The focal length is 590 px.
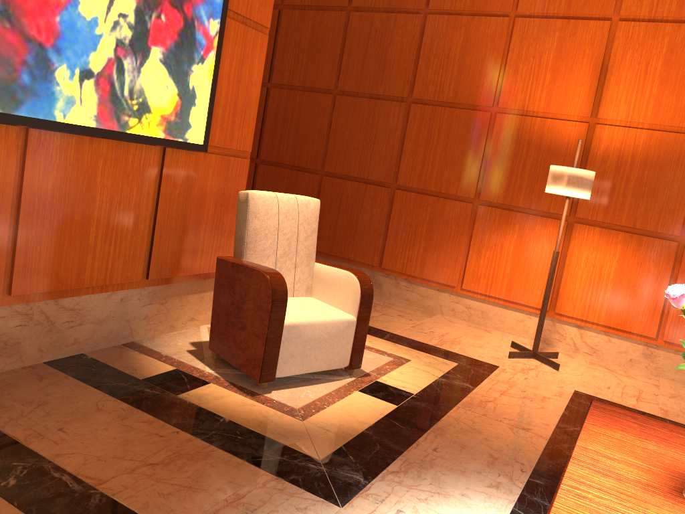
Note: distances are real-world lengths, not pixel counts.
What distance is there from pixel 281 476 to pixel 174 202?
69.0 inches

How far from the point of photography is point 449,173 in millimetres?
5290

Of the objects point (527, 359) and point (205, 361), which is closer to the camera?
point (205, 361)

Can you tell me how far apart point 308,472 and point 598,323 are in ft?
10.8

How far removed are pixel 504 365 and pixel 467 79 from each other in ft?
8.17

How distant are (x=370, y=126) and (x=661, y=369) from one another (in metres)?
3.20

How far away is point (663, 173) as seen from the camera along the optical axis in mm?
4487

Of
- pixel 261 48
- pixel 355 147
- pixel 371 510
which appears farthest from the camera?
pixel 355 147

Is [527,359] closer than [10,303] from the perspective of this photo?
No

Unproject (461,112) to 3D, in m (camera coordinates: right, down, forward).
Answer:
(1.05, -1.07, 5.22)

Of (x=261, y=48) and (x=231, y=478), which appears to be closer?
(x=231, y=478)

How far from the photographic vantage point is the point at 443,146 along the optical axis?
531 centimetres

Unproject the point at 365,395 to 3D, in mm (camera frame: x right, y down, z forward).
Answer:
(124, 873, 3183)

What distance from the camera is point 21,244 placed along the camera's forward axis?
8.65 ft

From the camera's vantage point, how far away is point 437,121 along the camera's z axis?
533cm

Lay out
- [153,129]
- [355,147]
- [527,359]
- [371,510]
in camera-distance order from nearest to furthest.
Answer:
[371,510]
[153,129]
[527,359]
[355,147]

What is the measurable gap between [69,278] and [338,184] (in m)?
3.29

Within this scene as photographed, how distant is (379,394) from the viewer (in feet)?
10.6

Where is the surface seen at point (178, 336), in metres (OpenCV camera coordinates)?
(-1.00, 0.63, 3.61)

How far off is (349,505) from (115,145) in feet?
6.60

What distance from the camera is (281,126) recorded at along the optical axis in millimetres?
6139

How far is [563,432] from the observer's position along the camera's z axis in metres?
3.15

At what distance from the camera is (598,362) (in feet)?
15.4
